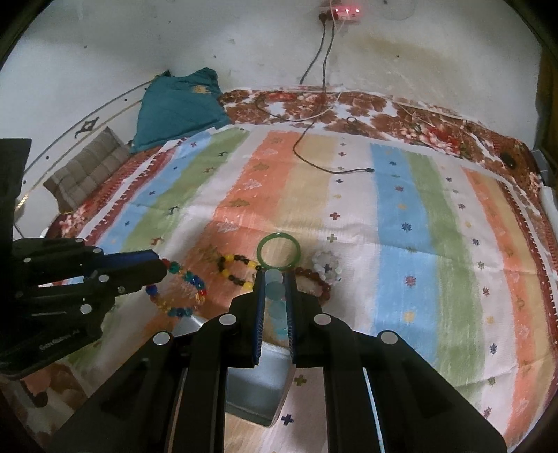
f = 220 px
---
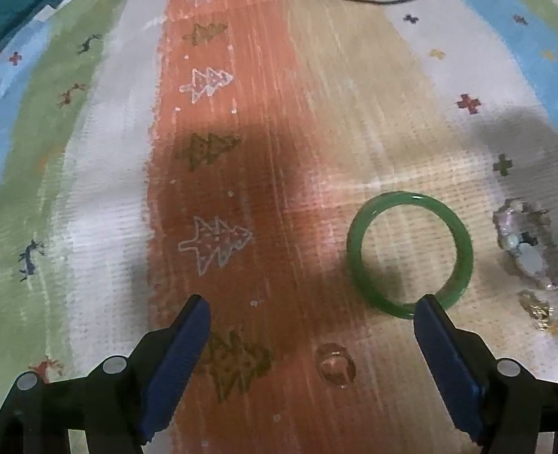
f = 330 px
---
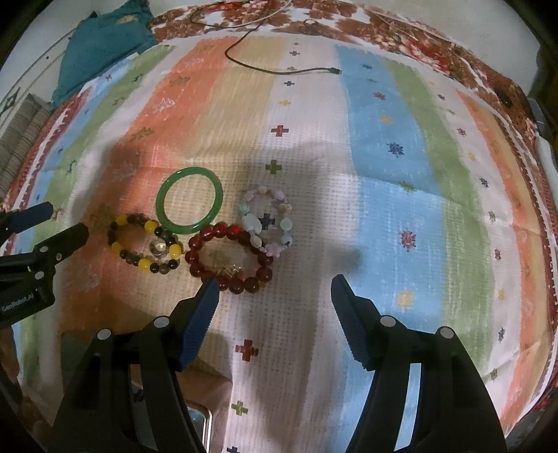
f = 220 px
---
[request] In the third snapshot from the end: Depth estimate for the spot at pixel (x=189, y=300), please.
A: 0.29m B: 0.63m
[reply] A
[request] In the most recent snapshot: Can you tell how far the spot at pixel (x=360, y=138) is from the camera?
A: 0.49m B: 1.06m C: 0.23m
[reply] C
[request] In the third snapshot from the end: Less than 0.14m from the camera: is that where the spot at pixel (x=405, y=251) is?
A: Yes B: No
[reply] B
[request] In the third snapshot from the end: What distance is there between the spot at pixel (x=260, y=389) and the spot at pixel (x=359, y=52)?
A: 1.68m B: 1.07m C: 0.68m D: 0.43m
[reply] B
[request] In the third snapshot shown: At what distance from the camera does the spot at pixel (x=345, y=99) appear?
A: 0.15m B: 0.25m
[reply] B
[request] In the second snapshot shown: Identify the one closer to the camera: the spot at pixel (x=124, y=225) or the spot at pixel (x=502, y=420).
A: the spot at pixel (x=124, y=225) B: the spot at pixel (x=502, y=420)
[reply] B
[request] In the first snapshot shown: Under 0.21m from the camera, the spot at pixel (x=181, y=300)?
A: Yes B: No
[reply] B
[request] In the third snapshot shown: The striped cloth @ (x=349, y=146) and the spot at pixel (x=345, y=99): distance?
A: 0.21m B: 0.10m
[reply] B
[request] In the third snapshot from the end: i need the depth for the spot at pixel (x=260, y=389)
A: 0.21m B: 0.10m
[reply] A
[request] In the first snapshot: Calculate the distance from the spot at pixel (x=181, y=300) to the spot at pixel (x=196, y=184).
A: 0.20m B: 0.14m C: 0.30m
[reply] C
